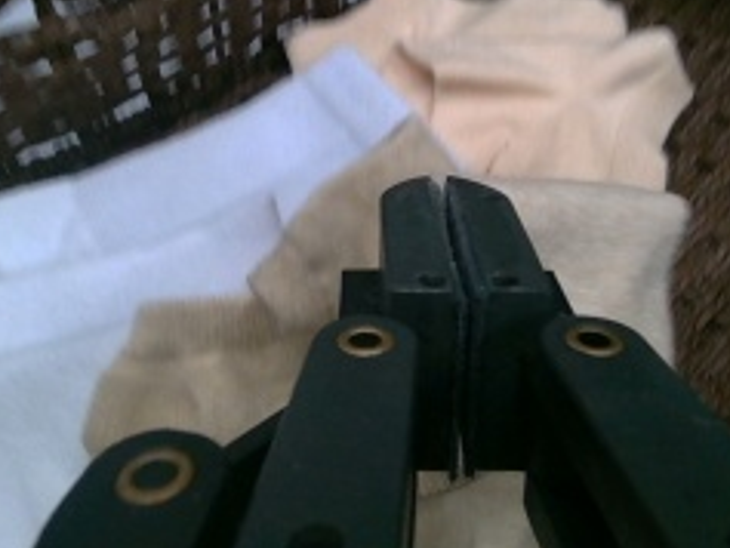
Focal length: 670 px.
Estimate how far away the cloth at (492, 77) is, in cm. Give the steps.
Physical span ≈ 13.7 cm
Endpoints: (289, 53), (687, 100)
Span in pixels = √((687 − 289)² + (100 − 53)²) = 401 px
Distance from the camera = focal length × physical span / span in pixels = 670 × 13.7 / 401 = 22.9 cm
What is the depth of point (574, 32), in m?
0.234
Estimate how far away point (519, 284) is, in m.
0.082
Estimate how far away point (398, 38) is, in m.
0.228
